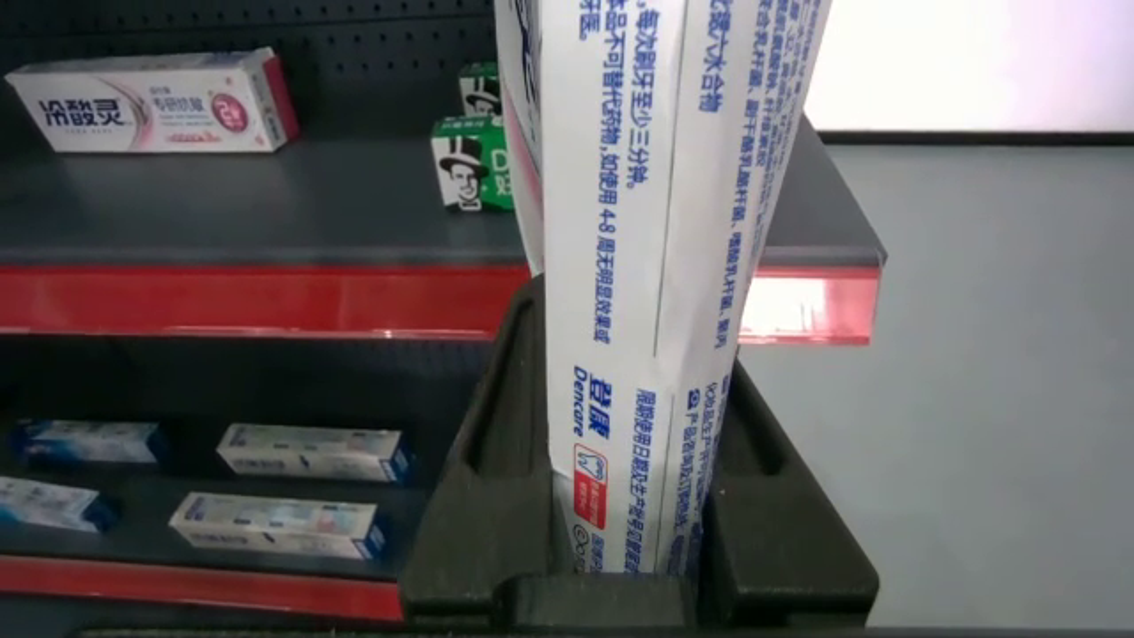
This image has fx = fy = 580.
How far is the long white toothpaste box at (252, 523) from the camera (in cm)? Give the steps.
Real span ≈ 23.3 cm
Opposite edges: (172, 518), (379, 533)
Span in pixels = √((379 - 172)² + (533 - 518)²) = 208 px
Distance from the camera = focal length × real span / span in pixels = 580 × 23.3 / 208 = 65.0 cm
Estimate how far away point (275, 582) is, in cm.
63.3
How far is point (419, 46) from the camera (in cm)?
53.0
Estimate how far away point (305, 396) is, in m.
0.789
